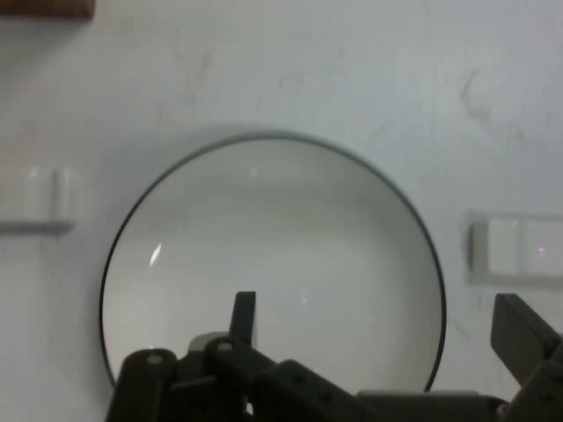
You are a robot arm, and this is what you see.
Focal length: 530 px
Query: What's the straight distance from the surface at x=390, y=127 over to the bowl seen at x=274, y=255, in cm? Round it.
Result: 11cm
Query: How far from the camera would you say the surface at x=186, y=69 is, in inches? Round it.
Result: 14in
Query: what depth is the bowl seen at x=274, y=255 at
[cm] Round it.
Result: 34cm
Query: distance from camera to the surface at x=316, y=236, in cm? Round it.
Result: 34cm
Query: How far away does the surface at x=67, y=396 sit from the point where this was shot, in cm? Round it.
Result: 32cm
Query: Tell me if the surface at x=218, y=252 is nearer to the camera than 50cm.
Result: Yes
